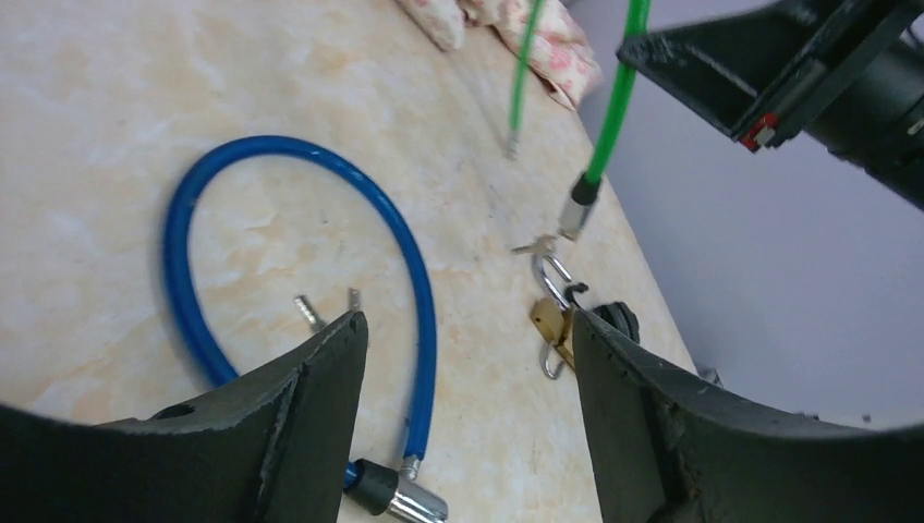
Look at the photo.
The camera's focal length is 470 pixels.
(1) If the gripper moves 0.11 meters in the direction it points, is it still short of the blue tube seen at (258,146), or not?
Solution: Yes.
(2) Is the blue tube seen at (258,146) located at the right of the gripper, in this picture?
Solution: No.
